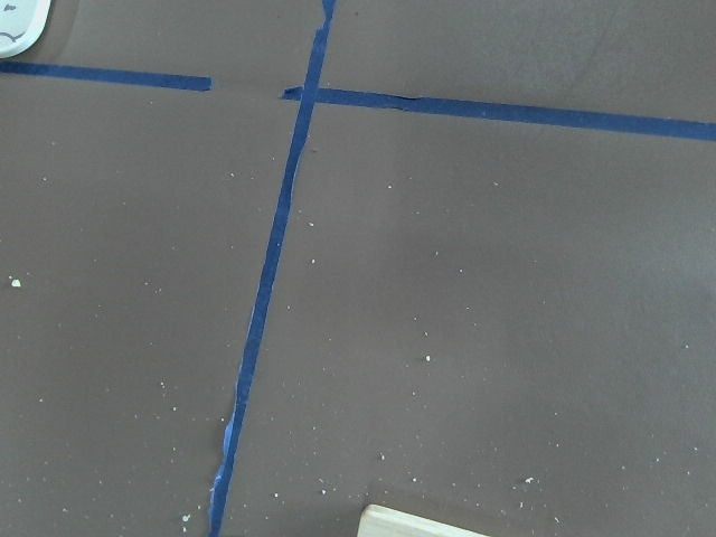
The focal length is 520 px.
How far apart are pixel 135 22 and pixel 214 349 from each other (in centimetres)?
25.0

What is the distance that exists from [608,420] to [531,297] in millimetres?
76

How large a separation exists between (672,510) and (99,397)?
0.35m

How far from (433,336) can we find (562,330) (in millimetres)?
71

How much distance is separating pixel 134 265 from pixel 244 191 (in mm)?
92

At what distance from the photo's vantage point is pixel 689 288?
0.909ft

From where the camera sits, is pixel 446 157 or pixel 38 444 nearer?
pixel 446 157

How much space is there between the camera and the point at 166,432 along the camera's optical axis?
0.33 m

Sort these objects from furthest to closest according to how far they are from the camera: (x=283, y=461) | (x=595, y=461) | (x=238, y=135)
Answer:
(x=238, y=135)
(x=283, y=461)
(x=595, y=461)

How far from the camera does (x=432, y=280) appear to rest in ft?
1.01

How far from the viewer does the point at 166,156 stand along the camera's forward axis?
1.182 feet

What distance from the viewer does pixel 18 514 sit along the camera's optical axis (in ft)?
1.13

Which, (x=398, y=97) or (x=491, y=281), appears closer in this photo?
(x=491, y=281)

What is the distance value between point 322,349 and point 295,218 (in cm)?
8.5

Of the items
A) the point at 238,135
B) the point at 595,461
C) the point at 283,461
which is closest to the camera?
the point at 595,461

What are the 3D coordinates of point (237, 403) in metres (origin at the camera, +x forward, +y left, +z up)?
(0.323, 0.076, -0.085)

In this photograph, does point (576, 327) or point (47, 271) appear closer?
point (576, 327)

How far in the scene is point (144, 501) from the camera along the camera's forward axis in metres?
0.33

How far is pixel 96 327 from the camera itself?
1.158 ft

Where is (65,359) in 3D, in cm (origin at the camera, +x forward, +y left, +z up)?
(35.5, 20.2, -6.4)

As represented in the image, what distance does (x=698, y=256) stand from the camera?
0.913ft

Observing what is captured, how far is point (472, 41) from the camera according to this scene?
0.32 m

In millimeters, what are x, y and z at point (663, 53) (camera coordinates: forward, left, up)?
(297, -176, 123)
